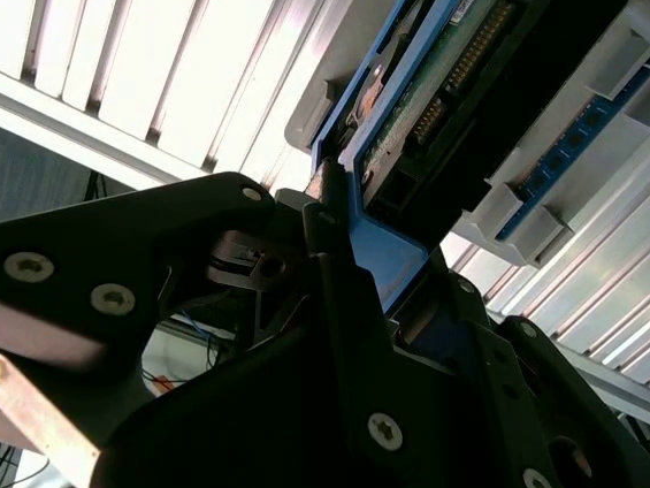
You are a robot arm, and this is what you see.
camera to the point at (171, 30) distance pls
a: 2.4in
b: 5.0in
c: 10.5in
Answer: c
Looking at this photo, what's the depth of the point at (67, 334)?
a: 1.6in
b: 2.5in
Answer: b
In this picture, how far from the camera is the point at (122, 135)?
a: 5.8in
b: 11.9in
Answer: b
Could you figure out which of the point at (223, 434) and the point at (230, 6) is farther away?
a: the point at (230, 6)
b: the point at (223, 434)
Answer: a
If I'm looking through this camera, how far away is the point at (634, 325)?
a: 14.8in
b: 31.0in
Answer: a
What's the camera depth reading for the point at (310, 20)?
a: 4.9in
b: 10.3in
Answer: b
